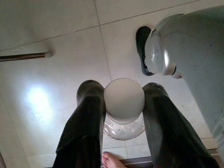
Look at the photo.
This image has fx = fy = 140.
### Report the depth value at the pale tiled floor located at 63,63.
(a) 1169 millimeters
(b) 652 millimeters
b

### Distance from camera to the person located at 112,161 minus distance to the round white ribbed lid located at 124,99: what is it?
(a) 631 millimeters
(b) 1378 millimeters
a

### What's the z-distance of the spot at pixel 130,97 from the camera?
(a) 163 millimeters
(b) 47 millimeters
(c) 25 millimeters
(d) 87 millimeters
d

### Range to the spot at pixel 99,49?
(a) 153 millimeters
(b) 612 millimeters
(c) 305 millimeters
b

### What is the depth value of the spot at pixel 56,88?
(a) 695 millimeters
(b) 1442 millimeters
a

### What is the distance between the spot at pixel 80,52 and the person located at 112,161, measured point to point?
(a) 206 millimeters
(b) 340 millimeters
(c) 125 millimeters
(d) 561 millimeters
d

